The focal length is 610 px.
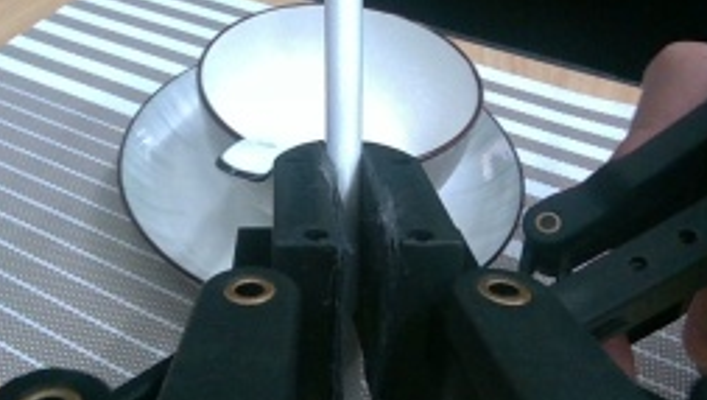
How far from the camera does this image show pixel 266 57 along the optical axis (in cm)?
27.2

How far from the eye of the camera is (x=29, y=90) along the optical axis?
33.1 centimetres

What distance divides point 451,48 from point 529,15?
1076mm

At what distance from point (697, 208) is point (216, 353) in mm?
109

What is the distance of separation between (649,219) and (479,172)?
0.15 metres

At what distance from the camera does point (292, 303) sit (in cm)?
7.0

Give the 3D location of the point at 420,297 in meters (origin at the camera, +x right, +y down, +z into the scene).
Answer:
(0.008, 0.012, 0.080)

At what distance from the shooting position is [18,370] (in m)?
0.22

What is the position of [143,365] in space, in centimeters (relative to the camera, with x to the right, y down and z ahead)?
(-8.0, 6.3, 22.6)

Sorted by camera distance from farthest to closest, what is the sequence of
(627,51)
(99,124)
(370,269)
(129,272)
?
(627,51), (99,124), (129,272), (370,269)

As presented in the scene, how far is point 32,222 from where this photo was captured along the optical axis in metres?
0.27

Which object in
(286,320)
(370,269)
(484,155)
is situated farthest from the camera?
(484,155)

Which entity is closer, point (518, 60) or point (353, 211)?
point (353, 211)

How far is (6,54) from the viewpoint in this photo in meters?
0.35

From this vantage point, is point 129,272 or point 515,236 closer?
point 129,272

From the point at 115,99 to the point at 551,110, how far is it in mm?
254

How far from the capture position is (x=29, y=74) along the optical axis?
0.34 m

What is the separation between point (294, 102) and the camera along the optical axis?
281 mm

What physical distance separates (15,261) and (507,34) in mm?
1207

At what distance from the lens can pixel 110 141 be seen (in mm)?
310

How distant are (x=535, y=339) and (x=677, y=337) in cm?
23.2

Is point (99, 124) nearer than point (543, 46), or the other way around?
point (99, 124)

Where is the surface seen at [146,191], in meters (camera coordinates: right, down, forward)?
(-0.091, -0.004, 0.258)
